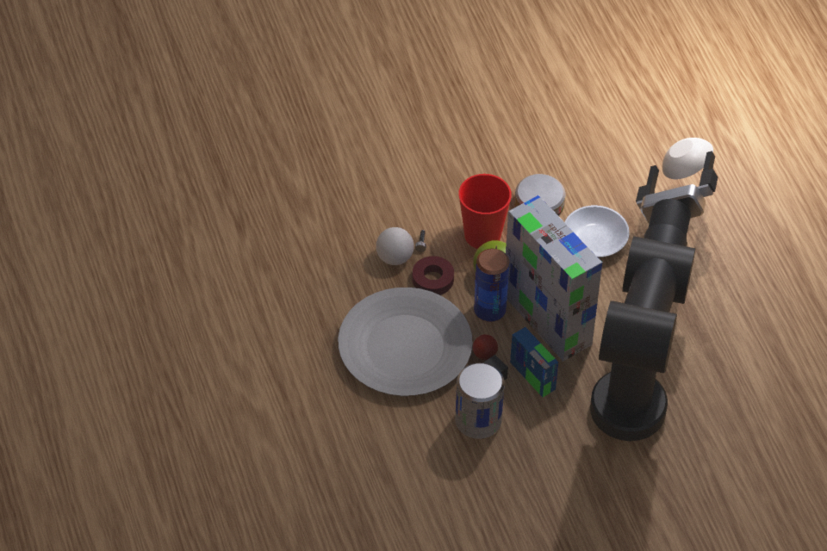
[INFO] d(the bowl @ (686, 157), the box @ (552, 277)) (metres): 0.37
[INFO] estimated depth of the box @ (552, 277) (metres): 3.60
[INFO] line length the spot at (152, 259) to the spot at (565, 282) (metres): 0.72
[INFO] spatial distance the spot at (569, 294) to the ball @ (485, 347) (metres): 0.19
[INFO] estimated depth of the spot at (653, 332) (metres): 3.40
[INFO] measured depth of the ball @ (485, 347) (metres): 3.69
[INFO] depth of the spot at (569, 294) (metres): 3.58
